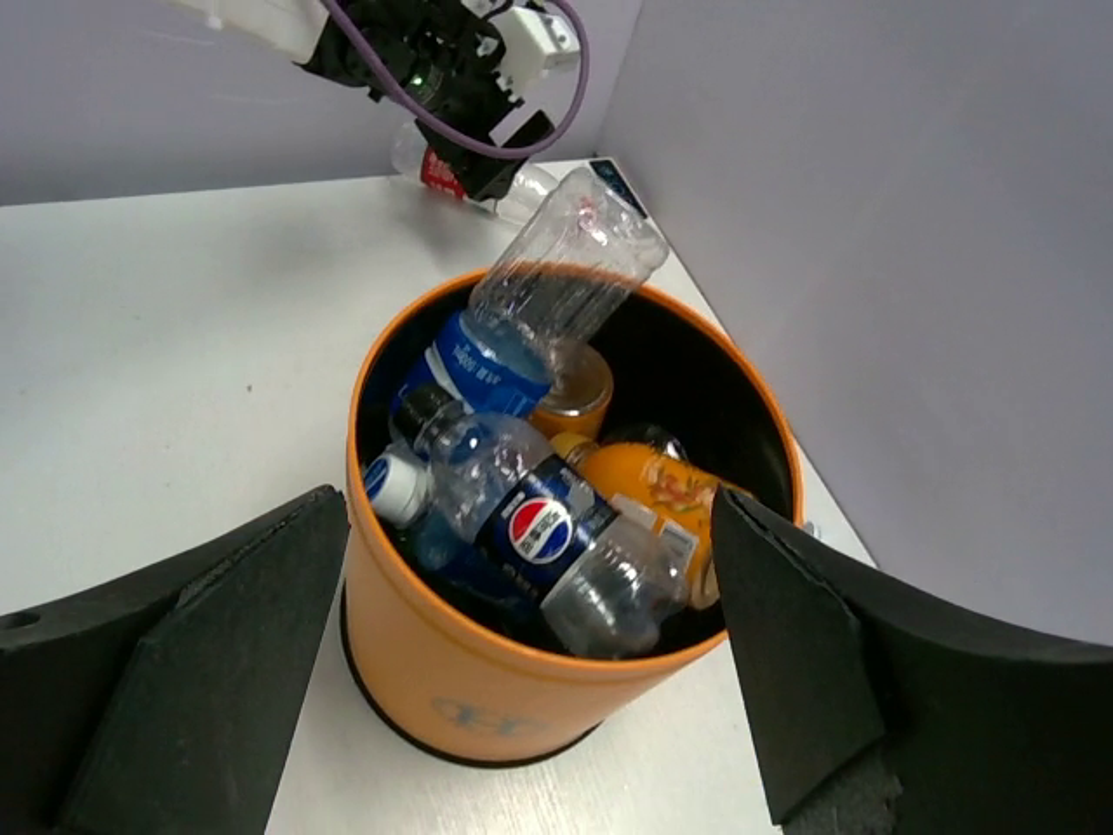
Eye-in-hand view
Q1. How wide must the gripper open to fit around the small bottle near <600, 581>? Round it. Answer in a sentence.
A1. Width-wise, the small bottle near <600, 581> comes in at 5 centimetres.

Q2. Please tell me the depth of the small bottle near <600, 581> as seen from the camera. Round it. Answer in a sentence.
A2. Looking through the camera, the small bottle near <600, 581> is about 28 centimetres away.

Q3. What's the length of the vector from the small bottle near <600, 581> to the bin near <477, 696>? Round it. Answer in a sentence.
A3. The distance from the small bottle near <600, 581> to the bin near <477, 696> is 10 centimetres.

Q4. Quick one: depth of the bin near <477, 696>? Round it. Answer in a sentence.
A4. From the viewpoint of this photo, the bin near <477, 696> is 32 centimetres away.

